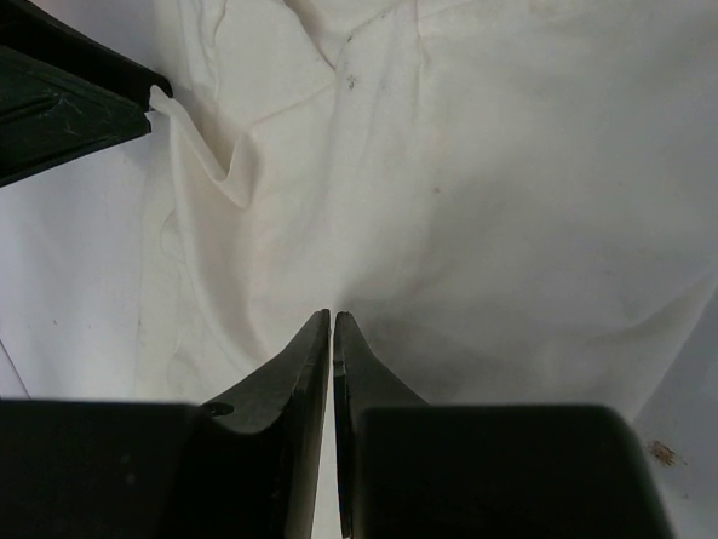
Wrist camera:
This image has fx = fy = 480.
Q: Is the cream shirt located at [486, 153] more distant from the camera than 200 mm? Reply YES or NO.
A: NO
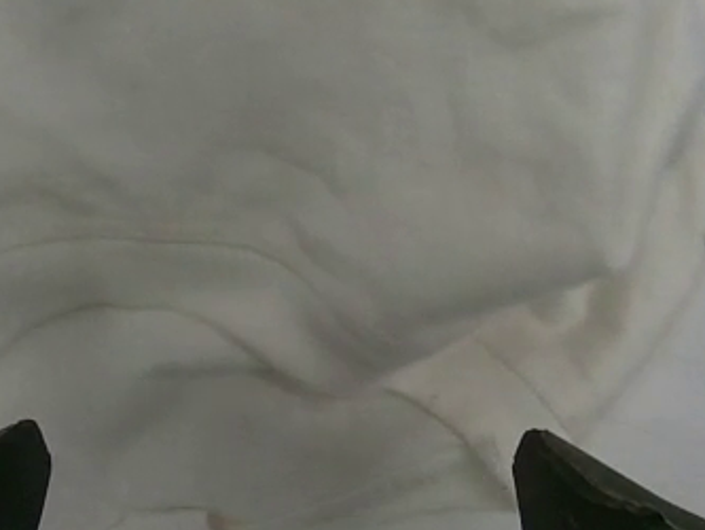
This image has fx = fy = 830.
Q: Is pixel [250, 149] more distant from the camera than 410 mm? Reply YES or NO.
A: NO
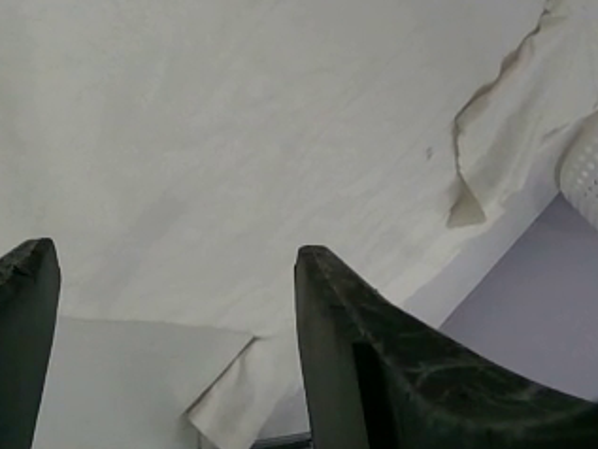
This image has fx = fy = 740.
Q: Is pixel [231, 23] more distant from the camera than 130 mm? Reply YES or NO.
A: YES
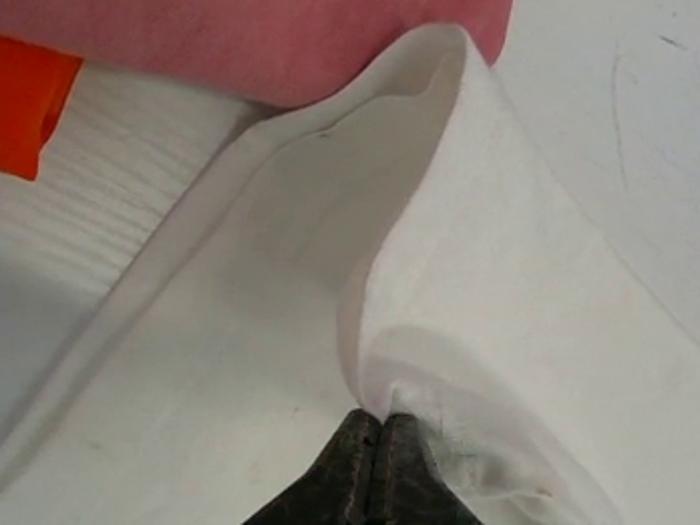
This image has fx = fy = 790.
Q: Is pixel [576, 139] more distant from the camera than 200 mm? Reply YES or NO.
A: YES
